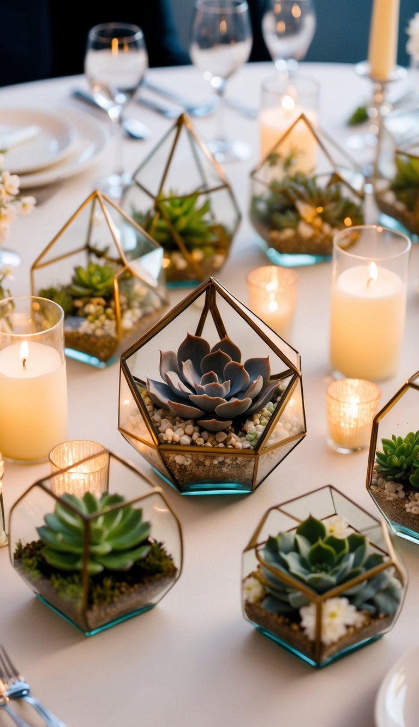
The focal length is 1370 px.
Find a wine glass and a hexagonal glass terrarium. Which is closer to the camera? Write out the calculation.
Wine glass: at (115, 83), depth ≈ 151.2 cm
Hexagonal glass terrarium: at (211, 395), depth ≈ 110.6 cm
Comparison: 110.6 < 151.2
Answer: hexagonal glass terrarium
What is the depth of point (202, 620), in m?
1.036
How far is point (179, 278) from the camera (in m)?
1.379
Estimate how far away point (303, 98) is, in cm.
145.9
